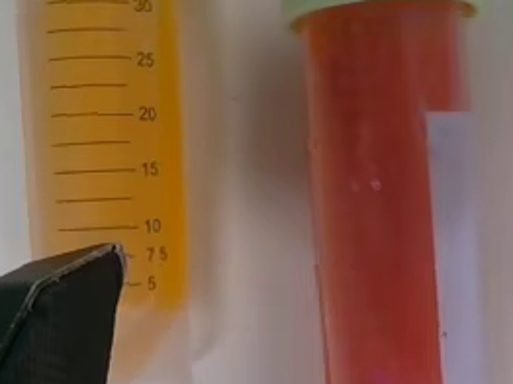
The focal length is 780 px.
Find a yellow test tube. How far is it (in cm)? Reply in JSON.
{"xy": [106, 57], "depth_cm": 13.3}
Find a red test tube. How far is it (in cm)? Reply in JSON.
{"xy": [394, 236], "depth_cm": 13.0}
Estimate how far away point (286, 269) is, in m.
0.155
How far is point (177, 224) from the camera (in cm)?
14.1
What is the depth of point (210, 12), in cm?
15.4
